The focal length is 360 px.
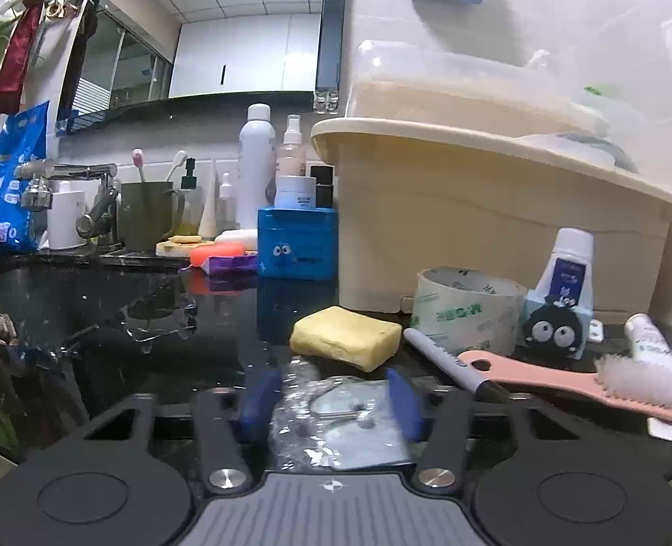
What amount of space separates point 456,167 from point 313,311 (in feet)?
0.539

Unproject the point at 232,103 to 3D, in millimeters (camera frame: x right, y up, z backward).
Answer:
(-173, 287, -533)

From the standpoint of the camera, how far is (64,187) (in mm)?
512

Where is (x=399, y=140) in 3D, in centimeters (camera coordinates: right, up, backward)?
(4.9, 10.2, -25.7)

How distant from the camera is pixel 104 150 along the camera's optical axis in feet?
1.839

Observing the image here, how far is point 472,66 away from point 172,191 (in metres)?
0.469

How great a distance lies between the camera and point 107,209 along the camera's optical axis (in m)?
0.468

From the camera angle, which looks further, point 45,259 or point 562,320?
point 45,259

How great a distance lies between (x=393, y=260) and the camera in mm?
292

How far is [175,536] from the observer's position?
41mm

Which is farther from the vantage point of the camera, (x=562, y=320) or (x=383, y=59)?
(x=383, y=59)

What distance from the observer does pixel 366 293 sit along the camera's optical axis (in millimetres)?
302

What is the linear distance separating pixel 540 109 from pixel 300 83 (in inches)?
81.04

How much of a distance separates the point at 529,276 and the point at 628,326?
0.108 metres

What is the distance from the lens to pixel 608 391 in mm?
145

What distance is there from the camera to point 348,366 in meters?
0.197

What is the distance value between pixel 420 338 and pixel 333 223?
192 mm

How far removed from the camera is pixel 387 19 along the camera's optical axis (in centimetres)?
52.9

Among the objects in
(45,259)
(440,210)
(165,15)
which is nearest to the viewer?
(440,210)

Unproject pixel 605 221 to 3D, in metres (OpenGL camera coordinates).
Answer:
(0.260, 0.054, -0.269)

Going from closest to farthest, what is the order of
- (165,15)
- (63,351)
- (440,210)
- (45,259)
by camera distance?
1. (63,351)
2. (440,210)
3. (45,259)
4. (165,15)

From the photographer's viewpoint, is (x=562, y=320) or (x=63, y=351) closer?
(x=63, y=351)

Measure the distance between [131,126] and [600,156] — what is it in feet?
2.340
